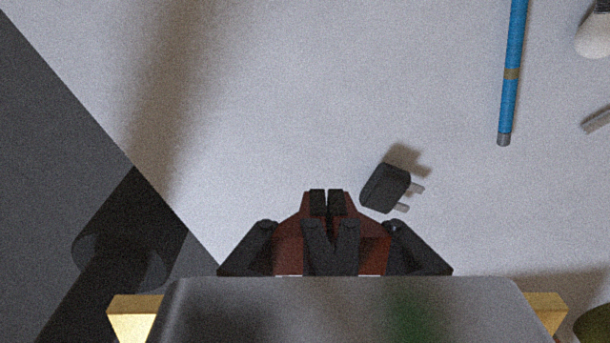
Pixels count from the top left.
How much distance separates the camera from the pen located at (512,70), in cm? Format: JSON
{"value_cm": 22}
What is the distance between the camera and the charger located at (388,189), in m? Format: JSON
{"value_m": 0.26}
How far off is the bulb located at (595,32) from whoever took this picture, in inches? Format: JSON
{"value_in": 8}
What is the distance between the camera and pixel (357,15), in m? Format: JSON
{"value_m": 0.21}
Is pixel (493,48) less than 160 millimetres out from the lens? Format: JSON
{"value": false}
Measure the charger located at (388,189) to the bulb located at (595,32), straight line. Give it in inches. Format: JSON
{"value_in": 6}
